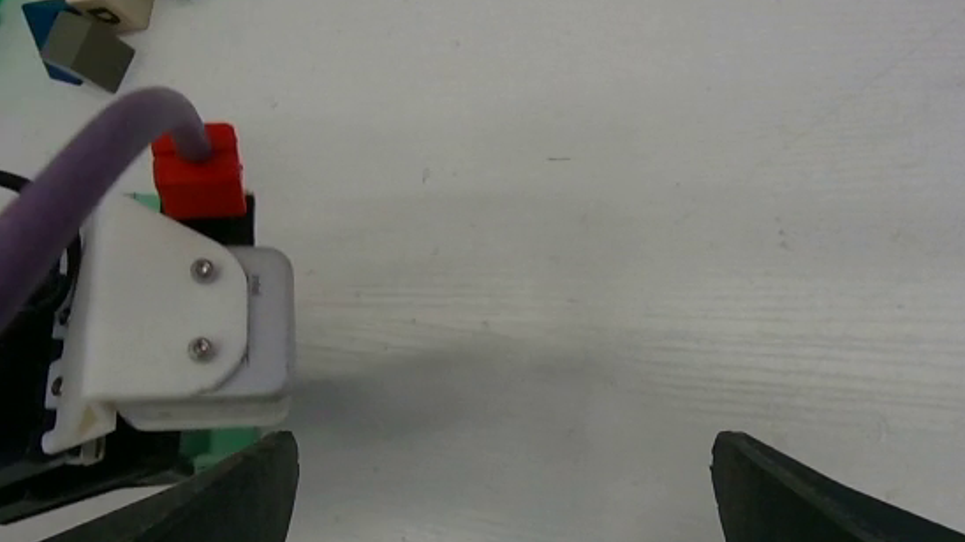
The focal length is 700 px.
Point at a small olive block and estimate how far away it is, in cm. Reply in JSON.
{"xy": [83, 48], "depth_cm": 36.6}
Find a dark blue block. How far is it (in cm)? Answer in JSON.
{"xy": [39, 13], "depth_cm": 38.5}
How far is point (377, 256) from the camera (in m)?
0.312
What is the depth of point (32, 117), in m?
0.414
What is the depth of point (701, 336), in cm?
26.0
